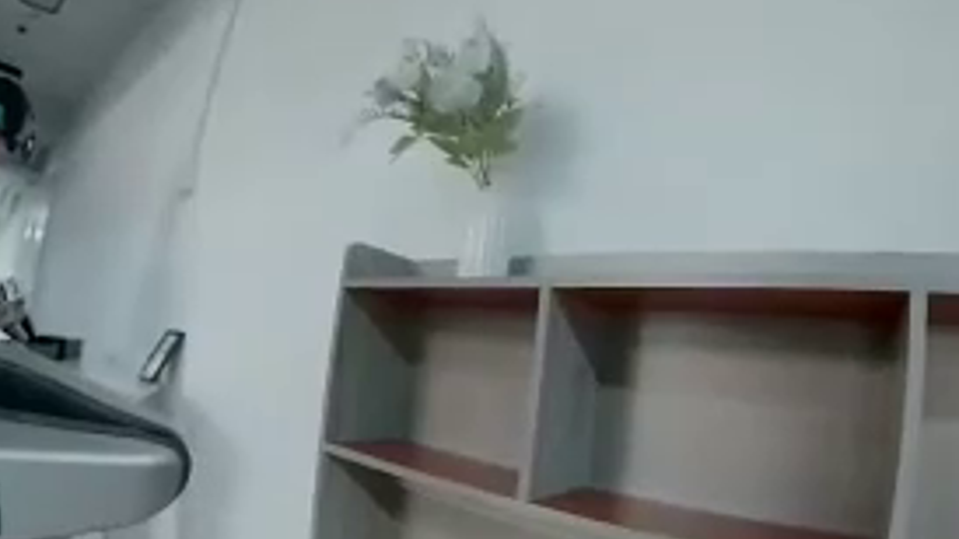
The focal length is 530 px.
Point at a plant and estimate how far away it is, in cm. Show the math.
Pixel: (456, 99)
Edges: (399, 58), (513, 151)
Apparent size = √((513 - 399)² + (151 - 58)²) = 147 px
Physical size ≈ 18.2 cm
Depth = focal length × physical size / apparent size = 530 × 18.2 / 147 = 65.6 cm
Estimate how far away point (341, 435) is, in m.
0.697
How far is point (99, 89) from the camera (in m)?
2.792
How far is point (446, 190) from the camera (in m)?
0.811
